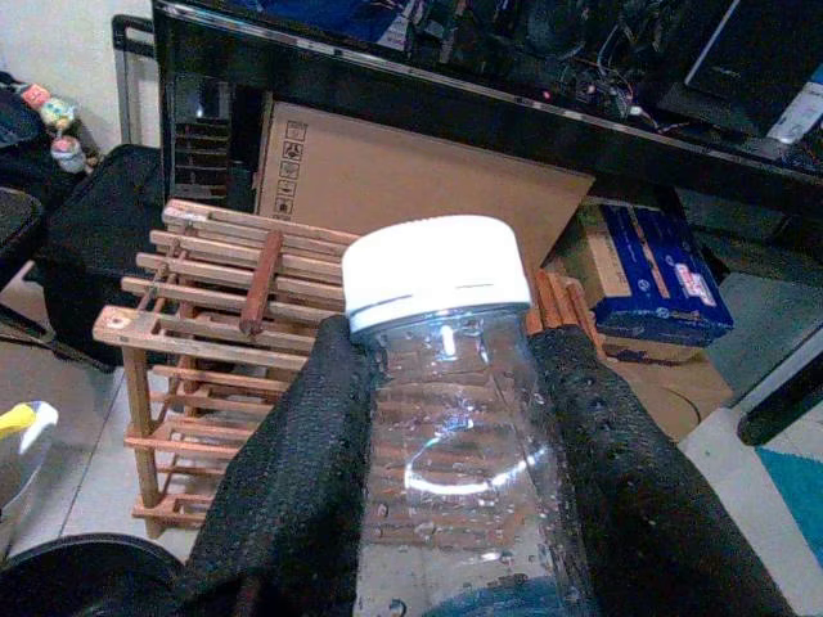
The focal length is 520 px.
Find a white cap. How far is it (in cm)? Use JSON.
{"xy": [425, 266], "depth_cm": 7.7}
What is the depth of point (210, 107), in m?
0.633
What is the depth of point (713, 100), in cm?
70.9
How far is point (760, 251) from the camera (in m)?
1.158
